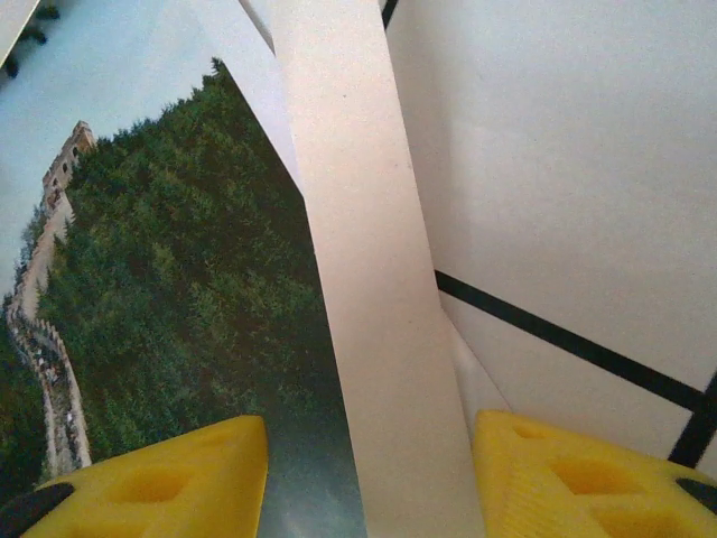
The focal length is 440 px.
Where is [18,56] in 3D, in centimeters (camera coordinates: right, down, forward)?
(-18.5, -11.9, 24.0)

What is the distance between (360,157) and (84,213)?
0.147 m

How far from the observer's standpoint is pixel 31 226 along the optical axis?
21.3 centimetres

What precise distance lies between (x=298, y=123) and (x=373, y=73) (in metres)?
0.021

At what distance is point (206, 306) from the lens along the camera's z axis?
143 millimetres

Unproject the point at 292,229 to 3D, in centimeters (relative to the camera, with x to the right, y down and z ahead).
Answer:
(-1.9, -1.3, 12.8)

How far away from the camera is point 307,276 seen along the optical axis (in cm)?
12.3

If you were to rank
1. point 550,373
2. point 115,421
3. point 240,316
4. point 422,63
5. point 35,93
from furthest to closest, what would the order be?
point 35,93, point 115,421, point 240,316, point 422,63, point 550,373

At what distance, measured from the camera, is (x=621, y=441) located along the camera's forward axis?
0.273 feet

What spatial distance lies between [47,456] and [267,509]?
0.123m

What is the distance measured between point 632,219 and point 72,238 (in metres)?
0.208

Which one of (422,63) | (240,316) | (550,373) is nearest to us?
(550,373)

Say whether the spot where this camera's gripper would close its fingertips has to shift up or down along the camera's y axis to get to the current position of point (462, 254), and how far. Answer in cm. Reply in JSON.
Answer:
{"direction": "up", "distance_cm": 3.9}

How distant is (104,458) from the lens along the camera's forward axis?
0.162 m

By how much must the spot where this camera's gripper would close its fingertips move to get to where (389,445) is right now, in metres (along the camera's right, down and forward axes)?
(0.005, 0.002, 0.001)

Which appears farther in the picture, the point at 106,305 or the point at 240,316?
the point at 106,305

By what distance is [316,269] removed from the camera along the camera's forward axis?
0.401 ft

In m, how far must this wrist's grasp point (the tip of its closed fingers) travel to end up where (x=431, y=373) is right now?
0.019

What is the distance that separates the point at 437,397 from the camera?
0.305ft

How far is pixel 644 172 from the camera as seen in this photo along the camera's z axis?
0.281 feet

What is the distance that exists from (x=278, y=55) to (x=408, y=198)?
0.047 m

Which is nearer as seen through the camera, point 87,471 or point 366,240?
point 87,471

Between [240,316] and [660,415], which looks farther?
[240,316]

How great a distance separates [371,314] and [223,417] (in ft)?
0.219

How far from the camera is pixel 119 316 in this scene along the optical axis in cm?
16.6

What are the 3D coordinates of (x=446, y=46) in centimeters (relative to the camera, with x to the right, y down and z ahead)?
(2.2, -5.7, 11.0)

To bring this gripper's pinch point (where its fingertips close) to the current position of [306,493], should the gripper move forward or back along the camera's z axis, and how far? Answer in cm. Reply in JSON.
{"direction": "forward", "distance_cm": 2.4}
